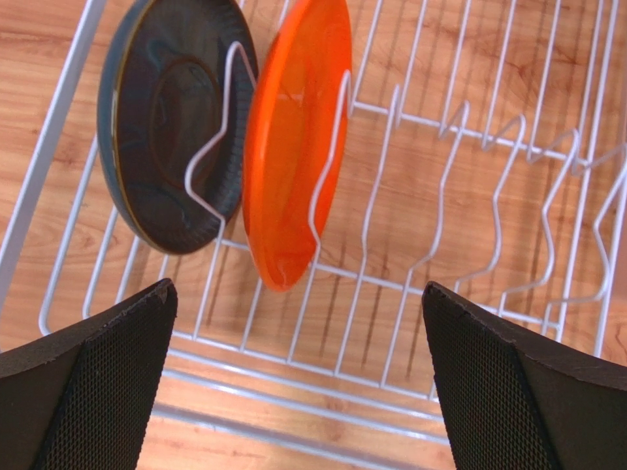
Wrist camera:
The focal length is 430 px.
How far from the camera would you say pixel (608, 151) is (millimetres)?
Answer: Roughly 316 millimetres.
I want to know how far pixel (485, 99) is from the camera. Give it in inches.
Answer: The camera is 12.4 inches from pixel (485, 99).
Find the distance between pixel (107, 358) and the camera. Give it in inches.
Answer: 3.7 inches.
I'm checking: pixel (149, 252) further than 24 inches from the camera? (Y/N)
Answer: N
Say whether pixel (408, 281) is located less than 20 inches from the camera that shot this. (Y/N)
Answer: Y
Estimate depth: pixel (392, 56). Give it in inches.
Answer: Pixel (392, 56) sits about 12.4 inches away.
